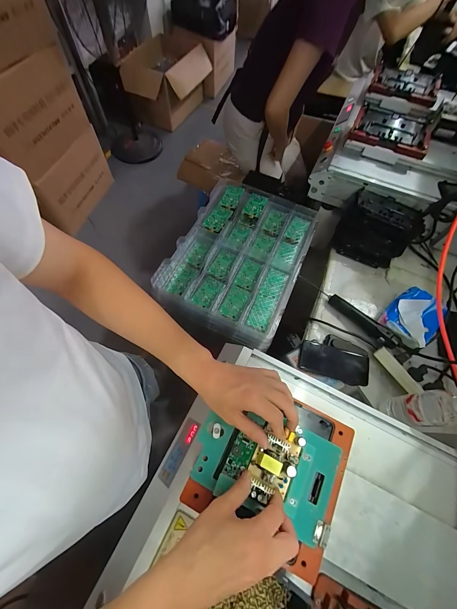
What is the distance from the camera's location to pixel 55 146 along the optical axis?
144.6 cm

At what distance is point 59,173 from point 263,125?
130.3cm

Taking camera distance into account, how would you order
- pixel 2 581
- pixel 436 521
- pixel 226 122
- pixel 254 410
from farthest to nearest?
pixel 226 122
pixel 436 521
pixel 254 410
pixel 2 581

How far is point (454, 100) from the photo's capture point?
29.82 inches

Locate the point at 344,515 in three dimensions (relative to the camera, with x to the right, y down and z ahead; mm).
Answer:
(174, 316, 385)

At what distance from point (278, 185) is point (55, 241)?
2.913 feet

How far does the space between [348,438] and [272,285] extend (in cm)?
44.1

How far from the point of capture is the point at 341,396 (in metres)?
0.479

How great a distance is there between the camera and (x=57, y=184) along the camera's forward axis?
1.588m

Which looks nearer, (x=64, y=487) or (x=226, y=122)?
(x=64, y=487)

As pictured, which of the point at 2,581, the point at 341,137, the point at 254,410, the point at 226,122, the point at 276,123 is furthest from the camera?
the point at 226,122

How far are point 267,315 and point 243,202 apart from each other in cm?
38.1

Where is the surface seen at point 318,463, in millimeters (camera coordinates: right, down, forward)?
(130, 232, 374)

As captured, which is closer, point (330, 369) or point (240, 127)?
point (330, 369)

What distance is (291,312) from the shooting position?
1406 mm

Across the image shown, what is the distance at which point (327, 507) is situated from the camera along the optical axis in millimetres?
356

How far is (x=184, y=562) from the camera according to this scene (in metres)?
0.259

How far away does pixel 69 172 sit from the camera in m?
1.565

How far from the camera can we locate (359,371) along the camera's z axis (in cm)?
61.2

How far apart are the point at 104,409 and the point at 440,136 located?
3.645ft

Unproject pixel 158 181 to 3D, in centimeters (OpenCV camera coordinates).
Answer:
(-64.4, -113.7, 236.7)

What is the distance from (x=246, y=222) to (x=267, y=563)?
77.6 cm

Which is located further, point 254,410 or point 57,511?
point 254,410
